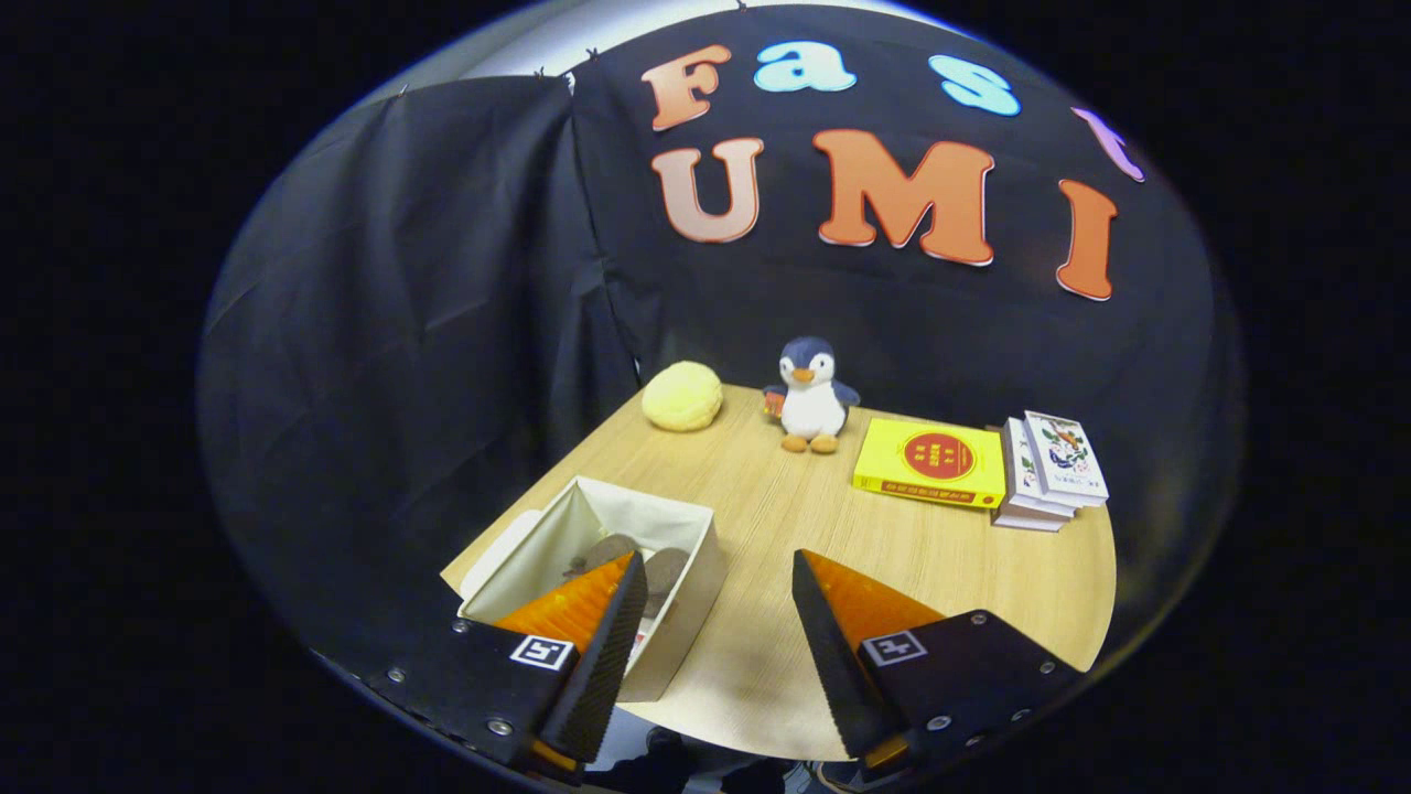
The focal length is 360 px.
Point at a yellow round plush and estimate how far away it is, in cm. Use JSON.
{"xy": [684, 395], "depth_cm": 72.0}
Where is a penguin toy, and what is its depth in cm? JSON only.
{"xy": [816, 395], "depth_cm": 65.0}
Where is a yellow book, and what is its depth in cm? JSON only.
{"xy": [933, 461], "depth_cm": 53.5}
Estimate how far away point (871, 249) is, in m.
0.636
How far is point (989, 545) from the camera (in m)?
0.417
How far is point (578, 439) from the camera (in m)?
1.152
